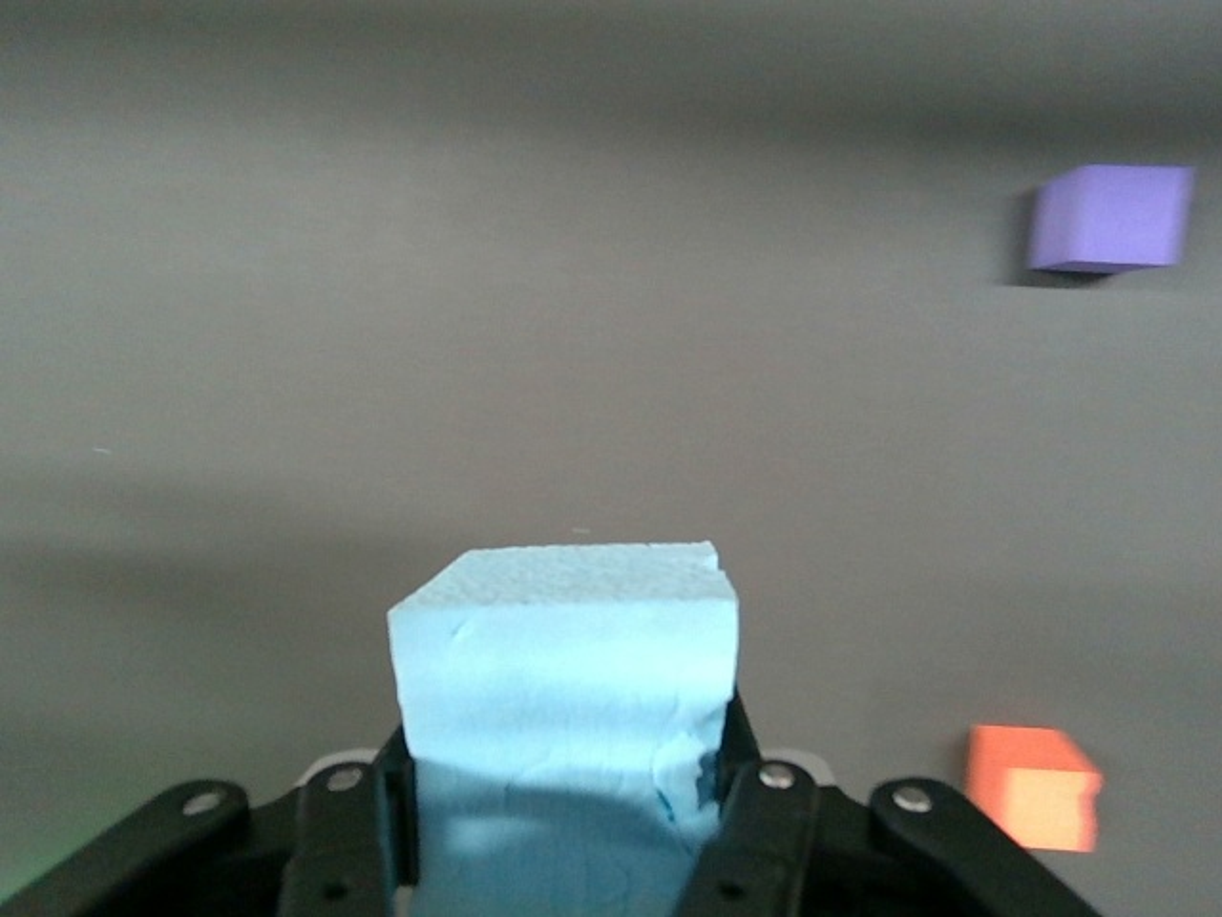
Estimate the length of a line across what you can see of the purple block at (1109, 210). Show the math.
Real size ≈ 6.7 cm
Endpoints: (1109, 165), (1109, 272)
Apparent size = 272 − 165 = 107 px
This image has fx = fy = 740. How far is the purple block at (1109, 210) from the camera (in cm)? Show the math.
Depth = focal length × real size ÷ apparent size = 740 × 6.7 ÷ 107 = 46.3 cm
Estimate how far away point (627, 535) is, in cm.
59.7
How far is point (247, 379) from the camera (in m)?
0.614
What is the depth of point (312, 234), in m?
0.589
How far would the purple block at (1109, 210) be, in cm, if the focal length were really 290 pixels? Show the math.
Depth = focal length × real size ÷ apparent size = 290 × 6.7 ÷ 107 = 18.2 cm
